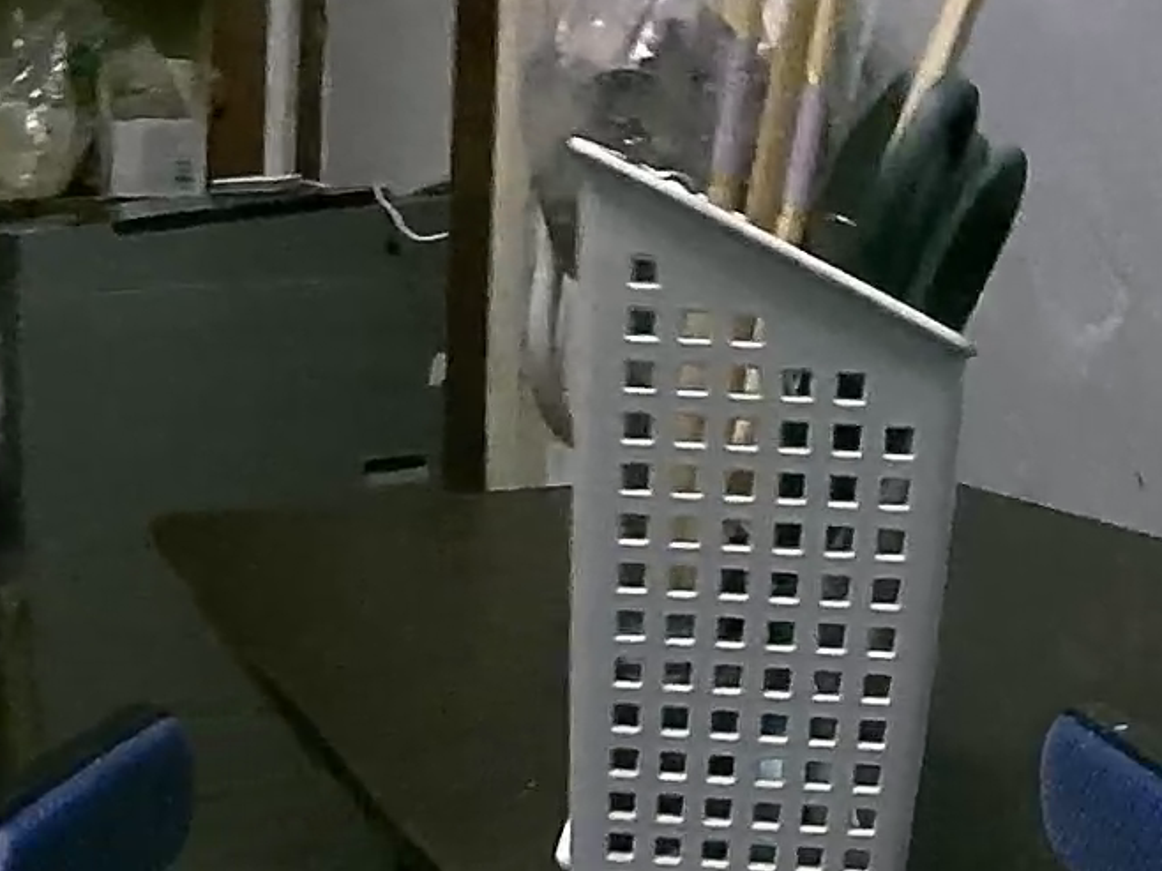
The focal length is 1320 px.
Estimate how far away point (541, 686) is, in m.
0.447
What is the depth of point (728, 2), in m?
0.726
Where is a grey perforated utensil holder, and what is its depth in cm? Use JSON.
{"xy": [763, 412], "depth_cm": 24.9}
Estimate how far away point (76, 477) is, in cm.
122.1
